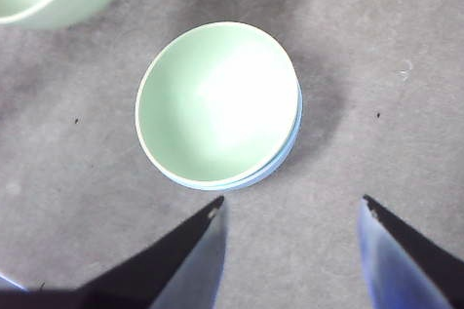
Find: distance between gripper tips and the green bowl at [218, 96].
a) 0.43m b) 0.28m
b)
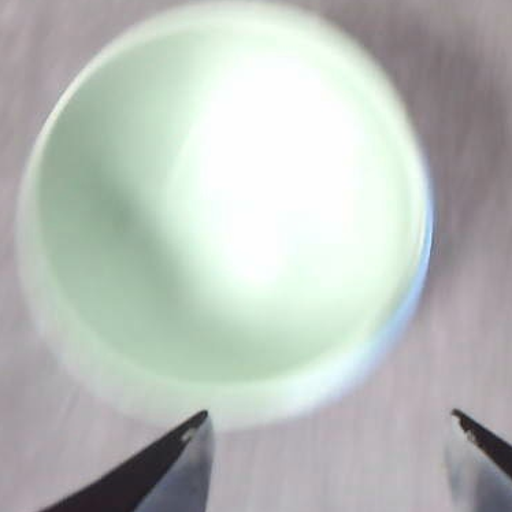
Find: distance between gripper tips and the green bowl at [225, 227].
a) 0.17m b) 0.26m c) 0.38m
a)
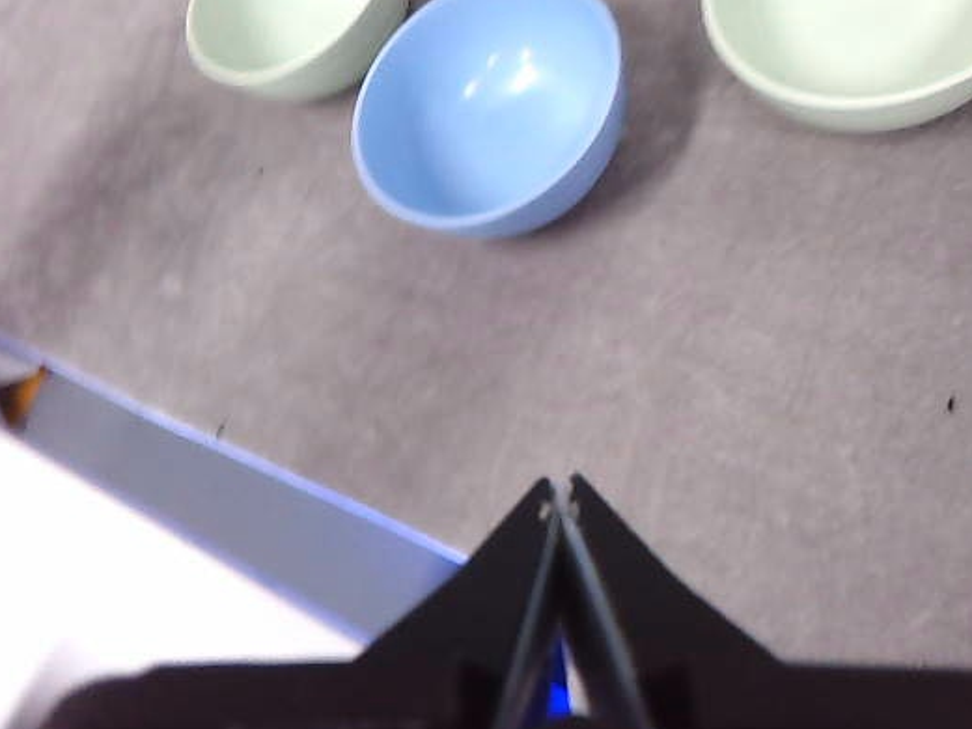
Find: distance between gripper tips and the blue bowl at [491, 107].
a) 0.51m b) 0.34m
b)
